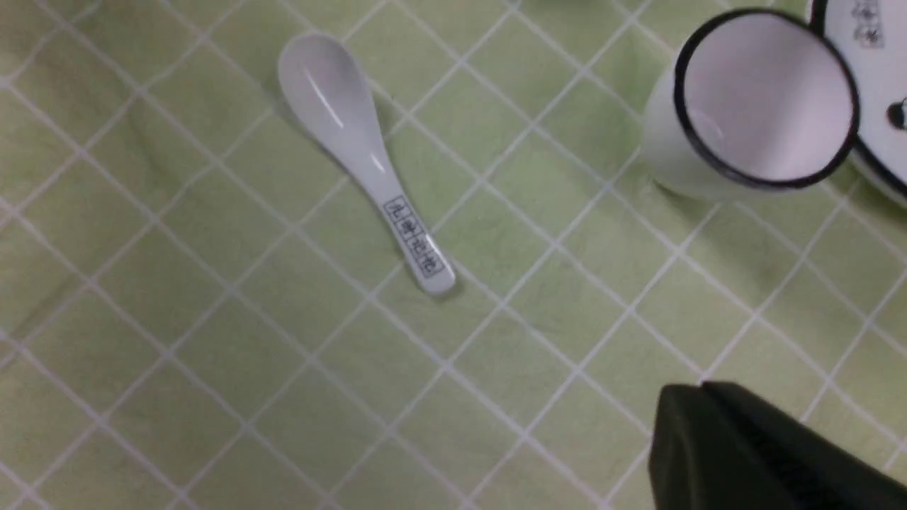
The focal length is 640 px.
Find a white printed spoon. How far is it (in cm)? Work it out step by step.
Location: (368, 156)
Endpoints: (295, 38), (444, 293)
Size in the image = √((444 - 295)² + (293 - 38)²) = 295 px
True size ≈ 13.4 cm
Depth = focal length × true size / size in the image = 640 × 13.4 / 295 = 29.1 cm
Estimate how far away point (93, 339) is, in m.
0.294
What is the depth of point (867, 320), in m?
0.317
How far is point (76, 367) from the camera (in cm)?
29.1
